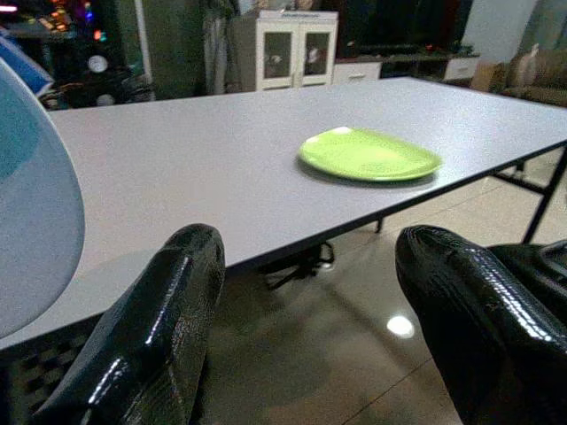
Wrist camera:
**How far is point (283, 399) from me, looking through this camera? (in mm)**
about 911 mm

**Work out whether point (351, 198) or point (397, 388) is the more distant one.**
point (397, 388)

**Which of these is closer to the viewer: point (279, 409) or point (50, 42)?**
point (279, 409)

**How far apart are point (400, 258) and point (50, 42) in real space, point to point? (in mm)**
about 1268 mm

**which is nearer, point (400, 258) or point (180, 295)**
point (180, 295)

